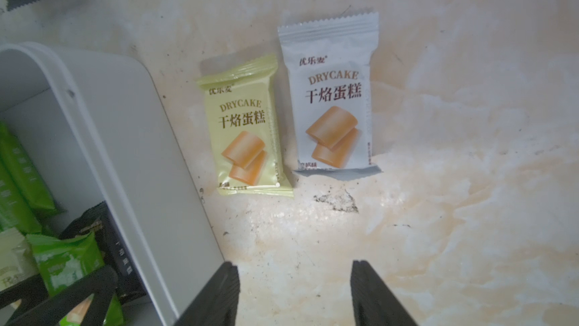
Which of the white storage box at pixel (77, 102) and the pale yellow packet at pixel (238, 91) sits nearer to my fingertips?

pale yellow packet

What tool-frame translation puts the tip on the white packet at pixel (328, 47)? (in inches) Digits only. Positive means left and up and forward.

(-1, +3, +3)

